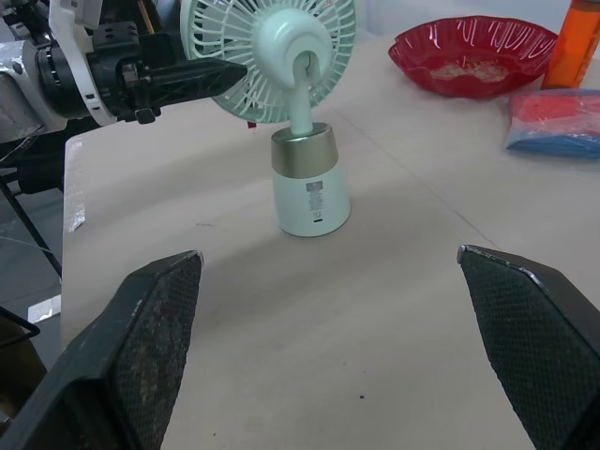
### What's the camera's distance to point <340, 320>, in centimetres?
29.4 centimeters

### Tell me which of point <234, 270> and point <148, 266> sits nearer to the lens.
point <148, 266>

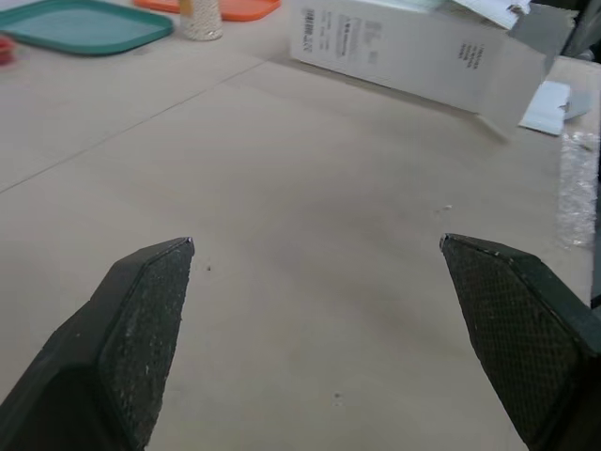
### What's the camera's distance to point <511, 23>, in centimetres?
34.3 centimeters

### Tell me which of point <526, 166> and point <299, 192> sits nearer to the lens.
point <299, 192>

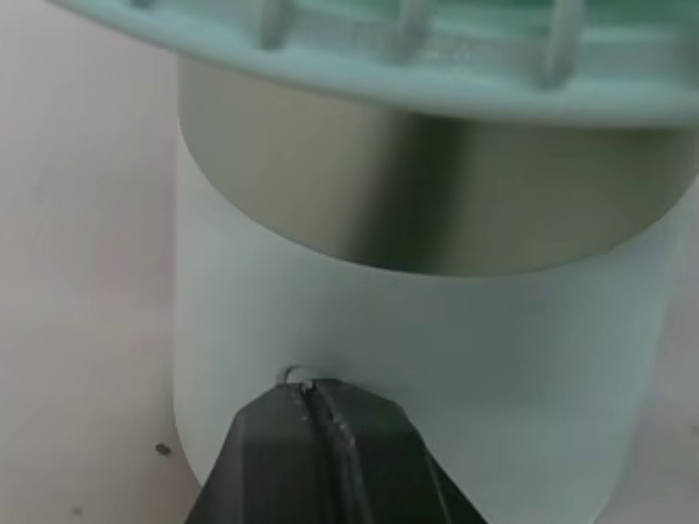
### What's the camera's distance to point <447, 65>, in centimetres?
6.3 centimeters

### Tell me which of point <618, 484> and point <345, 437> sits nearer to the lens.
point <345, 437>

